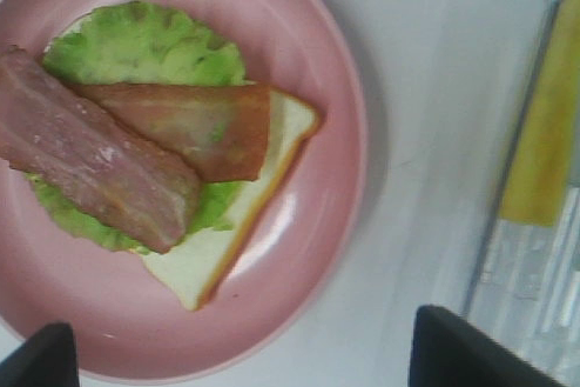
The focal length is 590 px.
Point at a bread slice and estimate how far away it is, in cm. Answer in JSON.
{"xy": [191, 269], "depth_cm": 27.2}
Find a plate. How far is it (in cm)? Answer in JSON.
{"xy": [38, 275], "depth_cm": 30.5}
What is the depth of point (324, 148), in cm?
27.2
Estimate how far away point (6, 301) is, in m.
0.29
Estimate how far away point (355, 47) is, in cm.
27.8
